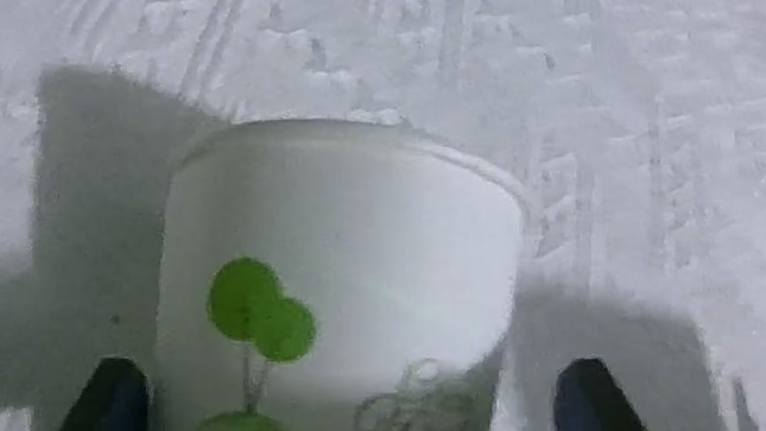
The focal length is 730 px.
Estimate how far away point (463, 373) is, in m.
0.105
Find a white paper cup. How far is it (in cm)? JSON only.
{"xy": [340, 262], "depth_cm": 10.3}
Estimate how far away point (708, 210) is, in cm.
28.4
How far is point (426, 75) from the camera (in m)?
0.227
